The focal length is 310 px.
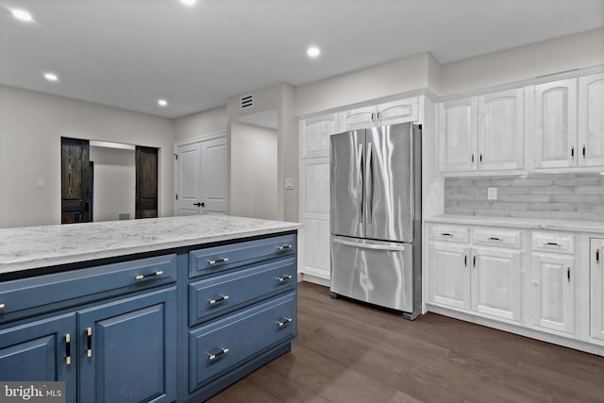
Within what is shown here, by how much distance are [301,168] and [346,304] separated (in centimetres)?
179

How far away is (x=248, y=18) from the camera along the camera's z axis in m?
2.61

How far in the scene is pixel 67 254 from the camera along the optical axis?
1218mm

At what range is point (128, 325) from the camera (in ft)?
4.63

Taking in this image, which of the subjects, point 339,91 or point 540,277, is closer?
point 540,277

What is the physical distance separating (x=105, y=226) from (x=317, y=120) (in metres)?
2.70

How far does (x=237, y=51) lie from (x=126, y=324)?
2.81 m

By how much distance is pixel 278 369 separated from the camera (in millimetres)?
2102

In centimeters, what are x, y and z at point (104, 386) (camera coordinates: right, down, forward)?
(-86, 80, 134)

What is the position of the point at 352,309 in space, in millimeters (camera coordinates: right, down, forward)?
(529, 1127, 3232)

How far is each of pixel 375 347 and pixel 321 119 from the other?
8.76ft

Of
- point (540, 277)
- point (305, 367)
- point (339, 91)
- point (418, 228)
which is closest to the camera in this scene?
point (305, 367)

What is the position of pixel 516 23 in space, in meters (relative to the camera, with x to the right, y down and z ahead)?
(1.81, -1.50, 2.60)

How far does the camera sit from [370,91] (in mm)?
3518

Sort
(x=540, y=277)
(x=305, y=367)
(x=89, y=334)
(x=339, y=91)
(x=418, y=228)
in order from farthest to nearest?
1. (x=339, y=91)
2. (x=418, y=228)
3. (x=540, y=277)
4. (x=305, y=367)
5. (x=89, y=334)

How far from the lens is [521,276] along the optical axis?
2.61m

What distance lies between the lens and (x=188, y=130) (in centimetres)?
601

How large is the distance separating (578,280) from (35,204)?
648 centimetres

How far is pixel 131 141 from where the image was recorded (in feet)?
18.5

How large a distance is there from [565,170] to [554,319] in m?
1.25

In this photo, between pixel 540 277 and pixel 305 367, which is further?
pixel 540 277

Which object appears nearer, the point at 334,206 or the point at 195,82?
the point at 334,206

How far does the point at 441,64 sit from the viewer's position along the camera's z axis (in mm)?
3404
